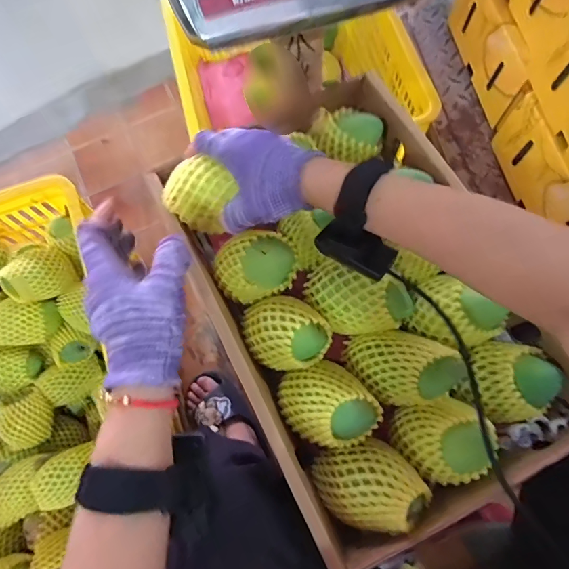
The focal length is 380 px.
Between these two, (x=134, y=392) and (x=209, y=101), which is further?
(x=209, y=101)

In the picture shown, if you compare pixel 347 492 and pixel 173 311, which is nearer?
pixel 173 311

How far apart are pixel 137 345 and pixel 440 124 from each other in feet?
2.314

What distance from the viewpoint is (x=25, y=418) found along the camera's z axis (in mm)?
640

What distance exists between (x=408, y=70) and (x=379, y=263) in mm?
514

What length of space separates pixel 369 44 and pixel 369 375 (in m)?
0.743

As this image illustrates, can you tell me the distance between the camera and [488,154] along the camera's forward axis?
699 mm

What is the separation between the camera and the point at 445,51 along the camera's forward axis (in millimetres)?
781

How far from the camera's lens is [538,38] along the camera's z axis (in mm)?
569

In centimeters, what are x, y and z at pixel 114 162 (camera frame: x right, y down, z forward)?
(-43.3, -31.0, 98.1)

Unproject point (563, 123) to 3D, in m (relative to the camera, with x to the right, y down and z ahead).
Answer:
(0.390, -0.224, 0.540)

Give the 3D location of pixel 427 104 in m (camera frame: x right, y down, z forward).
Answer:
(0.235, -0.295, 0.635)

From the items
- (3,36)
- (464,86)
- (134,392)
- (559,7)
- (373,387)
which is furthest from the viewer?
(3,36)

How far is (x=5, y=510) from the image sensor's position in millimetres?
584

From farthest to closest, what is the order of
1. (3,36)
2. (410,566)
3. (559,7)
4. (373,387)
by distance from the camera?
(3,36)
(559,7)
(410,566)
(373,387)

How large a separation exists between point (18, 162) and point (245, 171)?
0.939 m

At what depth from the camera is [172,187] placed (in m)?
0.374

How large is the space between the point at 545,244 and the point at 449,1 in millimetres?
830

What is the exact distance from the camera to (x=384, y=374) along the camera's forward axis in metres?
0.355

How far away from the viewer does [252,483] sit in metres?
0.327

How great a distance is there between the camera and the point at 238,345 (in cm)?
34.8

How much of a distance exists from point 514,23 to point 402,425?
0.679 m

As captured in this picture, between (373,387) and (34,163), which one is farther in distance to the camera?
(34,163)
